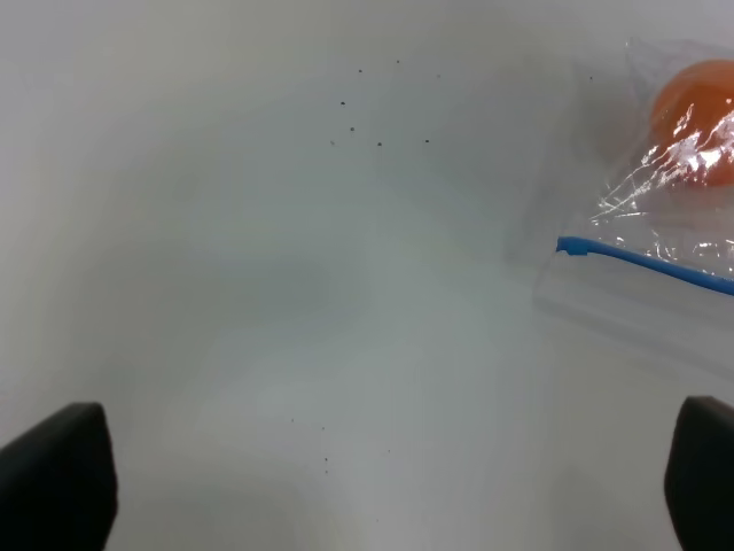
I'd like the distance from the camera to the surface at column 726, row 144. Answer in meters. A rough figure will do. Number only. 0.45
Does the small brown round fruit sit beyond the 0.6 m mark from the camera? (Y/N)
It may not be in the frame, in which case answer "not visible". not visible
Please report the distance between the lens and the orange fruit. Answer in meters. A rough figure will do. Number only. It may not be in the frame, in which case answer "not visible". 0.46
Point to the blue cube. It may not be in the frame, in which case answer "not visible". not visible
